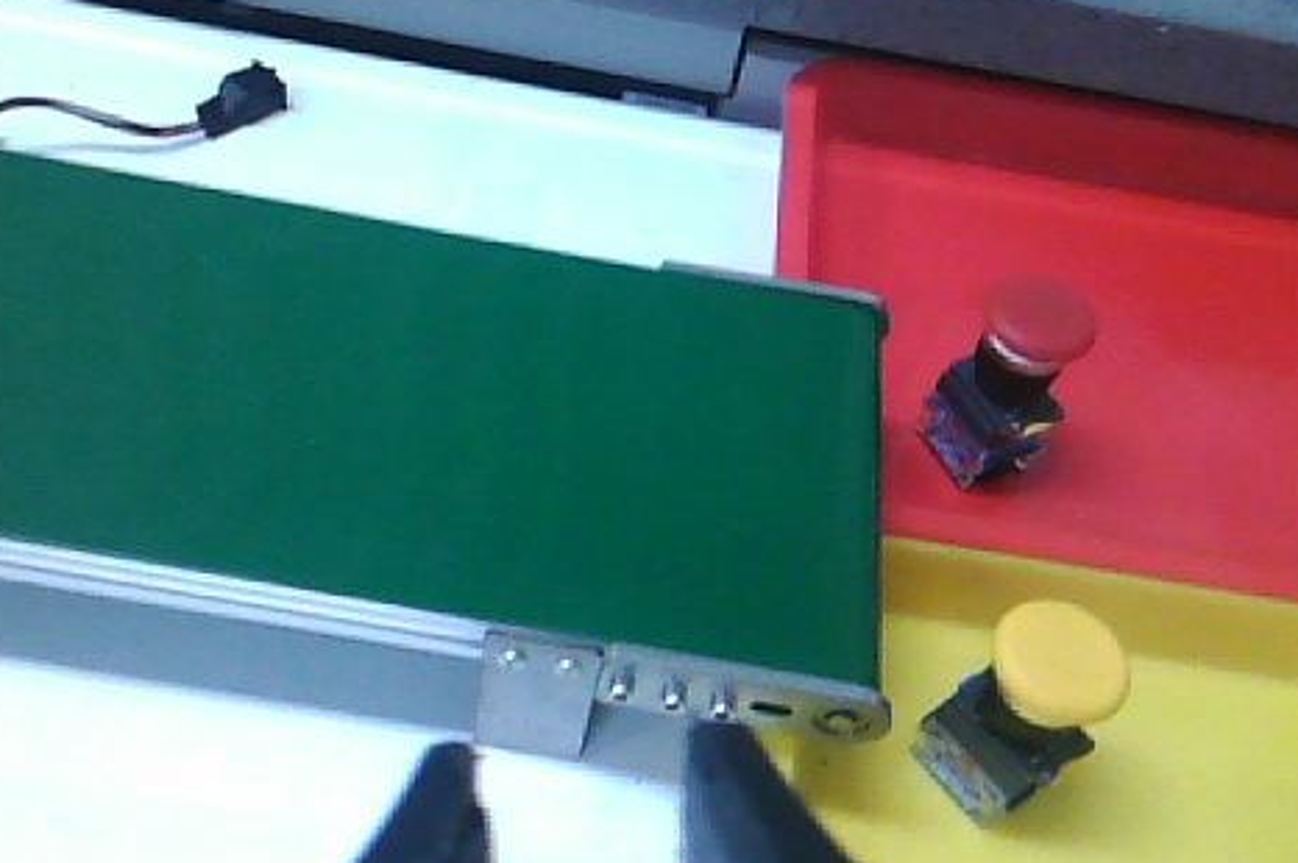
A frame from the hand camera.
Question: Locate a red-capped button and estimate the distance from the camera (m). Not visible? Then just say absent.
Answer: (1006, 374), 0.46 metres

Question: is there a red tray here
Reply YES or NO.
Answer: YES.

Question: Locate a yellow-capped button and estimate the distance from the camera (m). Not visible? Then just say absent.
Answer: (1018, 697), 0.37 metres

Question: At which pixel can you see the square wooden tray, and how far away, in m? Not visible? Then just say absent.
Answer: absent

